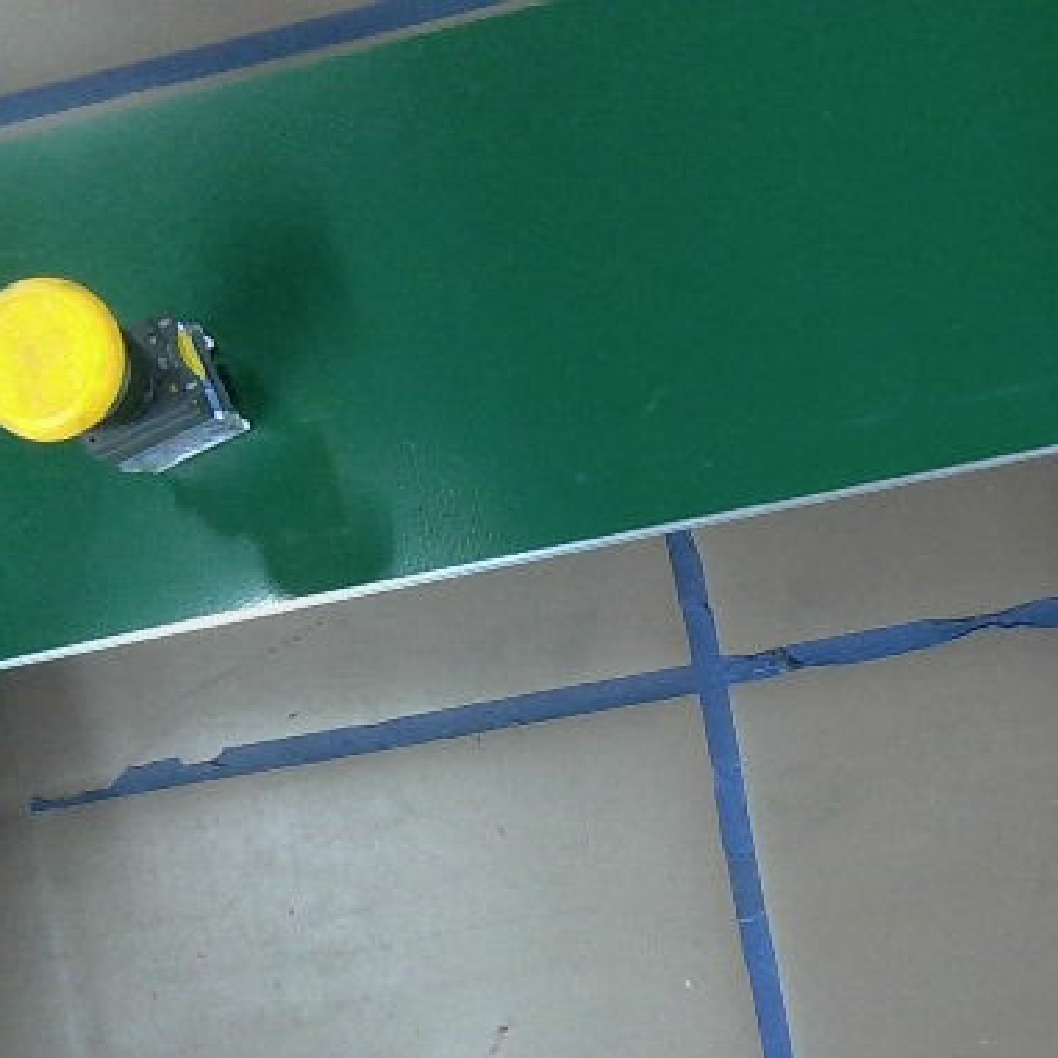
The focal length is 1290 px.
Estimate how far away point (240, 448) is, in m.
0.37
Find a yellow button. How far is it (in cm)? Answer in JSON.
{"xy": [43, 345], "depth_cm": 30.2}
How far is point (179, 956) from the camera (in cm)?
46.7
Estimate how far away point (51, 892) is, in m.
0.47
